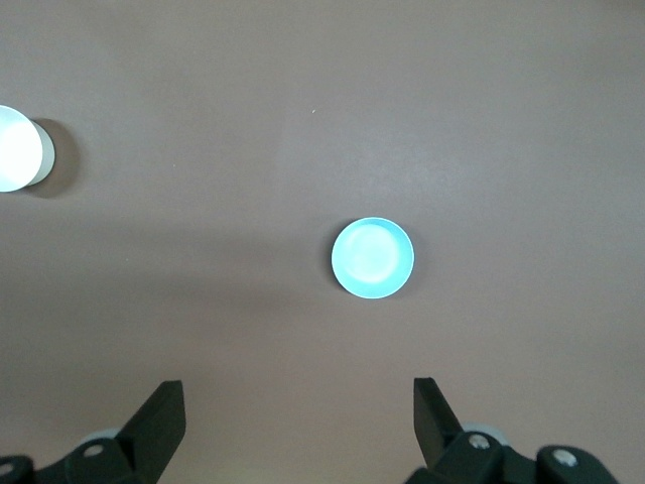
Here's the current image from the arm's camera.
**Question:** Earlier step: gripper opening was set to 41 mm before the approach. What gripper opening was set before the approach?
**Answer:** The gripper opening was set to 41 mm.

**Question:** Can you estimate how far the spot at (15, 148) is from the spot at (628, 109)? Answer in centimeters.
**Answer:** 92.2 centimeters

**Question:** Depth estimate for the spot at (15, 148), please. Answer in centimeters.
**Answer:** 57.4 centimeters

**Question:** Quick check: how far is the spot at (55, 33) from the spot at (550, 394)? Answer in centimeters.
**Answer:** 96.3 centimeters

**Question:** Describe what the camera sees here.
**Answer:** A round light-blue dish and a white cup-like object at the left edge sit on a plain grey-brown surface, with two black gripper fingers at the bottom.

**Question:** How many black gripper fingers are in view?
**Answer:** There are two black gripper fingers in view.

